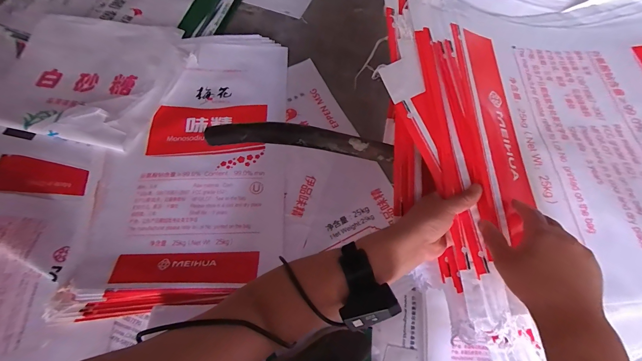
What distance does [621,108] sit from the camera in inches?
19.82

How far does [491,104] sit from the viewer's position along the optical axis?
1.487 feet

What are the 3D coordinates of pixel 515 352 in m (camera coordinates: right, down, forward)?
(0.253, 0.224, 0.368)

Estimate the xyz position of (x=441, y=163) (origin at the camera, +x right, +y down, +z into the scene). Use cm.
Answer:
(17.7, -2.6, 41.6)

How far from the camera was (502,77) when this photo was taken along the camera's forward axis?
1.608 feet

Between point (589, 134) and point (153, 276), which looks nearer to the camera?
point (589, 134)

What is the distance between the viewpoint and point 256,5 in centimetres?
119.0

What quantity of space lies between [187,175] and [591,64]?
100.5 cm

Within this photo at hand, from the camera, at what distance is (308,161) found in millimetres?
880

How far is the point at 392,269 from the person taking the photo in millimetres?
377

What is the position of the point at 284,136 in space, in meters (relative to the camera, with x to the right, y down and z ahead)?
(-0.054, -0.066, 0.426)

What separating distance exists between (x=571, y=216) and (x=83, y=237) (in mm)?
1121

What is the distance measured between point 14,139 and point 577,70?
149.7 centimetres

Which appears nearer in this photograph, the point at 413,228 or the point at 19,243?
the point at 413,228

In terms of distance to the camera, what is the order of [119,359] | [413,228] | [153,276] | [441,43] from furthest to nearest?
[153,276] → [441,43] → [413,228] → [119,359]

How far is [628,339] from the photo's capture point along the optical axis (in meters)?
0.376

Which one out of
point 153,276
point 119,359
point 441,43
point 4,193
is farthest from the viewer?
point 4,193

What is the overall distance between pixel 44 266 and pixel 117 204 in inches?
8.64

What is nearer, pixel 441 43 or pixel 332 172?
pixel 441 43

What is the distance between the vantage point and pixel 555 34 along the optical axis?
0.565 m

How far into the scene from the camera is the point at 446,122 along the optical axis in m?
0.428

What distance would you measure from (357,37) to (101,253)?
4.144 ft

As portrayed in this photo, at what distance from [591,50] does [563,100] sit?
0.156 m
